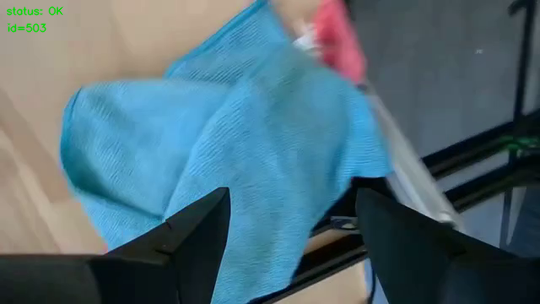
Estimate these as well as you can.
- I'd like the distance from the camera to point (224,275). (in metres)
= 0.199
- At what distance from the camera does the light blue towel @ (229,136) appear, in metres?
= 0.170
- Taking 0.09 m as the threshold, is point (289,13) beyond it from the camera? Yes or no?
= yes
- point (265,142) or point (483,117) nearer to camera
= point (265,142)
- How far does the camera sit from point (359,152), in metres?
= 0.193
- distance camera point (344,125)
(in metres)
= 0.186
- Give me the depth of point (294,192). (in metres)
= 0.191
